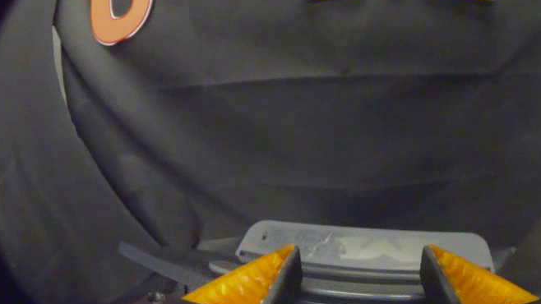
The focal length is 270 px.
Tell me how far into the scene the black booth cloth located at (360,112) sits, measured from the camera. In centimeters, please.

50 cm

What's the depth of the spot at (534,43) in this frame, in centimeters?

28 cm

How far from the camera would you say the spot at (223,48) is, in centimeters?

50 cm

